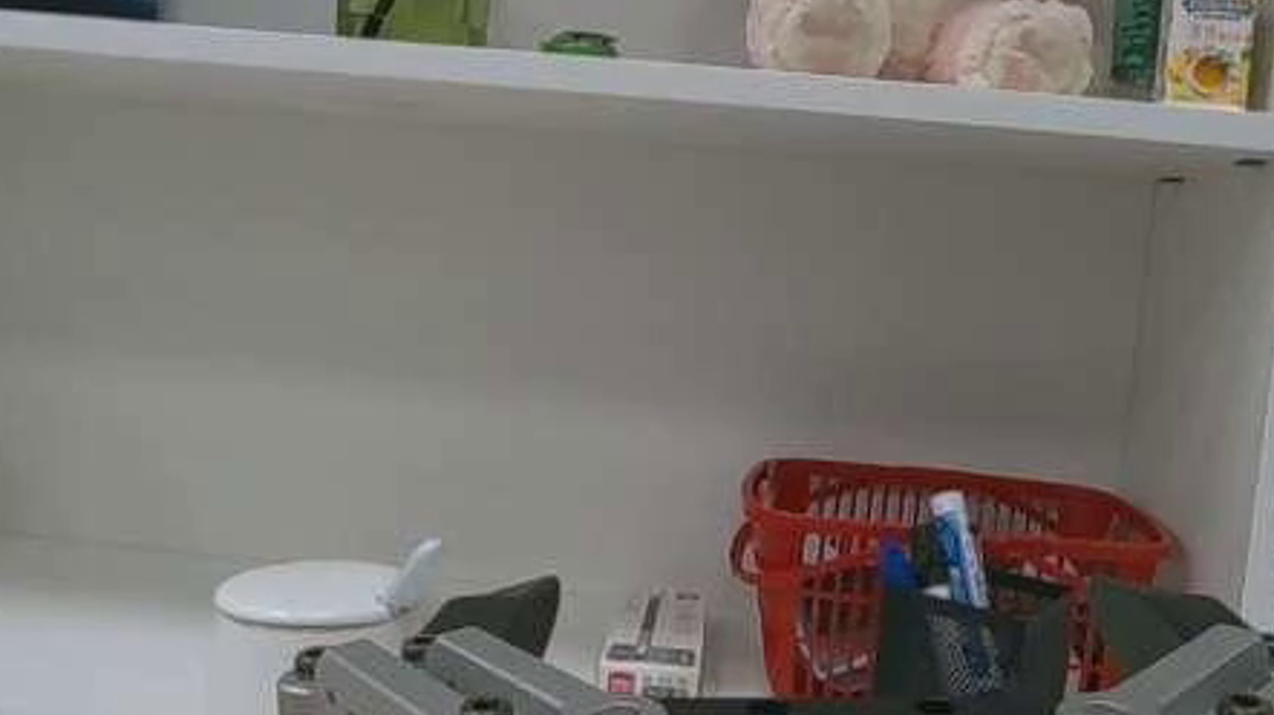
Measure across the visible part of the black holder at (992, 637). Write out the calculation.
Real size ≈ 8.6 cm
Edge pixels: (880, 631), (1067, 642)
Size in pixels = √((1067 - 880)² + (642 - 631)²) = 187 px
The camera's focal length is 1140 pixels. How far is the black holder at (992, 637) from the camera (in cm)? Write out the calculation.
Depth = focal length × real size / size in pixels = 1140 × 8.6 / 187 = 52.4 cm
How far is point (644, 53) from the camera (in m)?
0.768
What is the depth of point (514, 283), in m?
0.789
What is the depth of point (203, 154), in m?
0.792
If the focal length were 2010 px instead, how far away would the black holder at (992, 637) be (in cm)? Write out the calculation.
Depth = focal length × real size / size in pixels = 2010 × 8.6 / 187 = 92.4 cm
